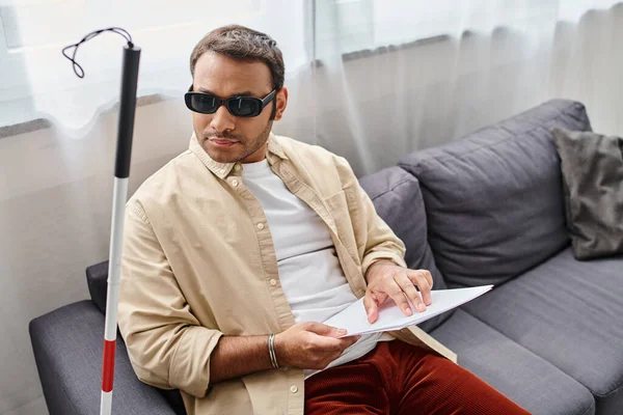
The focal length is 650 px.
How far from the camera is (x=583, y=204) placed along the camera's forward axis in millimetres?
2229

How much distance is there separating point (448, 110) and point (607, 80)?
110 cm

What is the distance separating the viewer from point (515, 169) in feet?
7.18

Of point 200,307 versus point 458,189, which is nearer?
point 200,307

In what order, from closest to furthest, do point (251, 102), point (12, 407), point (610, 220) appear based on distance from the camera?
point (251, 102) < point (12, 407) < point (610, 220)

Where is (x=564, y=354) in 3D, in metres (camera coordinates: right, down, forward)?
(0.71, 0.41, 1.83)

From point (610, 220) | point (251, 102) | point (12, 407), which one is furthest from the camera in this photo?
point (610, 220)

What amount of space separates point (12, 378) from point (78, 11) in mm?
966

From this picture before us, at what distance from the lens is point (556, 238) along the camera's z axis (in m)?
2.27

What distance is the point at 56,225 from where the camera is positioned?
1.67 meters

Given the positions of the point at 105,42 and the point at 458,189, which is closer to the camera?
the point at 105,42

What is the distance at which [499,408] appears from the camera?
1489 millimetres

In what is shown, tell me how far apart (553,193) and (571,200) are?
6 centimetres

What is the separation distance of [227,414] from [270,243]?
1.25 ft

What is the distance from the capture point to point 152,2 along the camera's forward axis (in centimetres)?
164

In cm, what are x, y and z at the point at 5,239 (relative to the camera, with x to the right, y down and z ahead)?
(-74, 8, 159)

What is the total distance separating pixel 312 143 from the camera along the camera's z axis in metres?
2.15

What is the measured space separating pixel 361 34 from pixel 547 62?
1104mm

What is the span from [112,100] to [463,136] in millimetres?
1323

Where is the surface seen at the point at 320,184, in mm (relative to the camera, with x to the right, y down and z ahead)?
(22, -59, 1650)

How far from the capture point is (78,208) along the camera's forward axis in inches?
66.4

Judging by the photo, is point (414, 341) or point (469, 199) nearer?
point (414, 341)

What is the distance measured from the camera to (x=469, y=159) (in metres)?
2.13
